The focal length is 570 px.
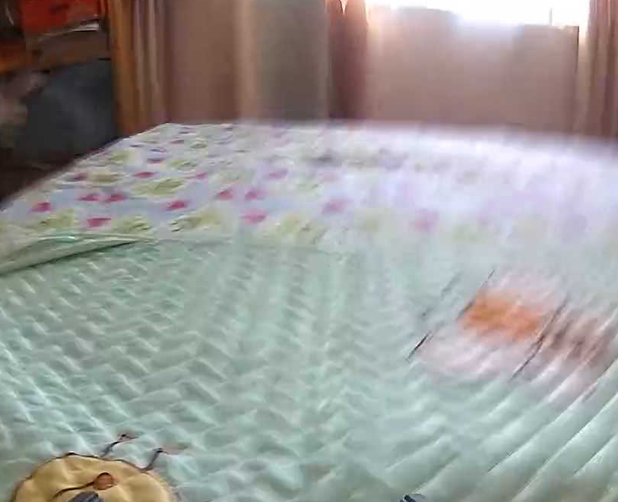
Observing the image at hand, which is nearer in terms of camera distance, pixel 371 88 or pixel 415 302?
pixel 415 302

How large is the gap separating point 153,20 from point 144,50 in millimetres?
115

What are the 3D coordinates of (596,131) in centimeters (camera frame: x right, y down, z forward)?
(111.0, -51.1, 199.0)

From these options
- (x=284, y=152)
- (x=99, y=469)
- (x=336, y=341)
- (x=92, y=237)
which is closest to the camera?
(x=99, y=469)

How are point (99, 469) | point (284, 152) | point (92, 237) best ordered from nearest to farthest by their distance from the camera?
point (99, 469) < point (92, 237) < point (284, 152)

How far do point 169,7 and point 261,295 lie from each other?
172.0 centimetres

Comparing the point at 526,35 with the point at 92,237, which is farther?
the point at 526,35

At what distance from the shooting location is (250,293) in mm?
389

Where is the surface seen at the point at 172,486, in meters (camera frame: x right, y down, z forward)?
(-0.054, 0.093, 0.208)

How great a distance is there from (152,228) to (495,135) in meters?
0.86

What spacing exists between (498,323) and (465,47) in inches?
72.52

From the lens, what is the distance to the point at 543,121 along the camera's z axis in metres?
2.03

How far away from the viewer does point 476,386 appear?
0.960 ft

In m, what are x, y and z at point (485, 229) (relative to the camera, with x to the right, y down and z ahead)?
(0.177, -0.026, 0.557)

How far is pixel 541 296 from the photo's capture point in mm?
410

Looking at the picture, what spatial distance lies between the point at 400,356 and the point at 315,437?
0.299 feet

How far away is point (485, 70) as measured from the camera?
6.490 feet

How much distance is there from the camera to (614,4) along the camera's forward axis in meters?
1.84

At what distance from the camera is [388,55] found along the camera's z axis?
194.7 cm

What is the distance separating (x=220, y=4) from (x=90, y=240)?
156.8cm

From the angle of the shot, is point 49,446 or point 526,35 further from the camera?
point 526,35

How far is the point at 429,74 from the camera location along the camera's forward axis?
197.4 cm

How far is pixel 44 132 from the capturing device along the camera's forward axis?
166.6cm
